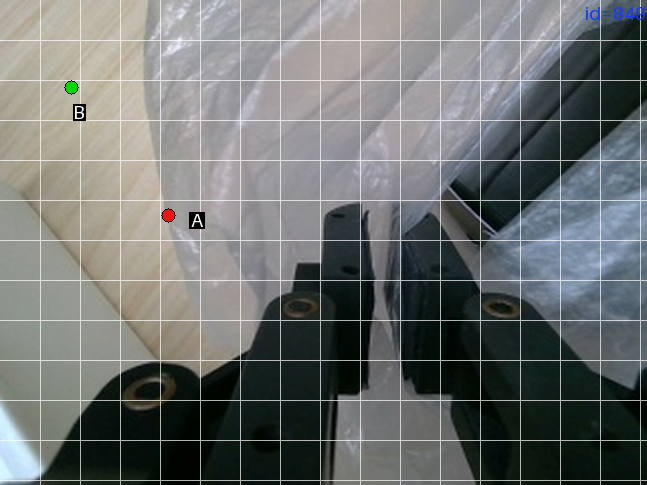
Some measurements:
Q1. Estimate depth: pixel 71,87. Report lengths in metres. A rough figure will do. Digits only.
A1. 0.22

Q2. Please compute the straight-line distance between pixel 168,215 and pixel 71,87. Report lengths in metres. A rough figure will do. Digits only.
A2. 0.09

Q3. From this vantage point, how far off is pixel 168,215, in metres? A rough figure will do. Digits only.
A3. 0.18

